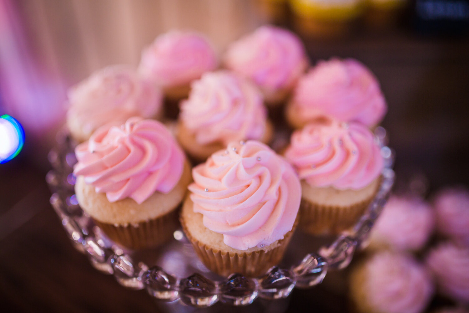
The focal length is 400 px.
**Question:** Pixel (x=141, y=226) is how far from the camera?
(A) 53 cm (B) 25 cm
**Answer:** B

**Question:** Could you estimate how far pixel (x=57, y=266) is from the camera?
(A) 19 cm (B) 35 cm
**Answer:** B

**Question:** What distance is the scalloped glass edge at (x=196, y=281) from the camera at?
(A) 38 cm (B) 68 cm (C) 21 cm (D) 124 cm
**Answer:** C

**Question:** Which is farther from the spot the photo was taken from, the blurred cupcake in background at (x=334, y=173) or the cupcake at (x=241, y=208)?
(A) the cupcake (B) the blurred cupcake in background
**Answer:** B

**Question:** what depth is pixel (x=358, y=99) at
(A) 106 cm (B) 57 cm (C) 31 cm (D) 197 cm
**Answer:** C

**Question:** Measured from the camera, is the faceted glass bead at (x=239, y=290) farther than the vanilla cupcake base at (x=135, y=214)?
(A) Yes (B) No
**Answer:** B

